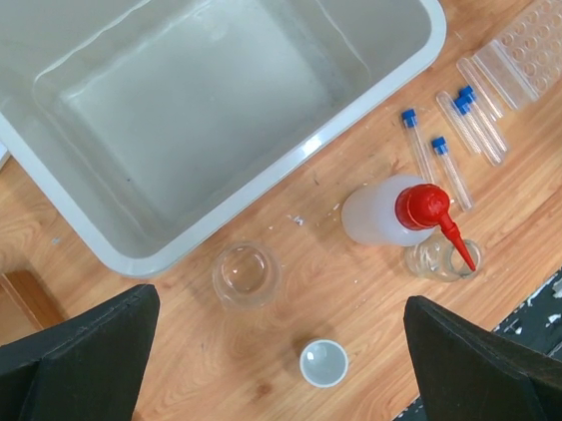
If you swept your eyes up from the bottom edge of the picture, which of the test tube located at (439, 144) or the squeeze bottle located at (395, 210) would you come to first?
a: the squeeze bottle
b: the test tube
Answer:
a: the squeeze bottle
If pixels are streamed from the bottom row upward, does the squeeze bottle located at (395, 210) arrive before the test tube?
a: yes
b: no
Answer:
a: yes
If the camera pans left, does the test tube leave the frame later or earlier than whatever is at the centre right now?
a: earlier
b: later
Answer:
a: earlier
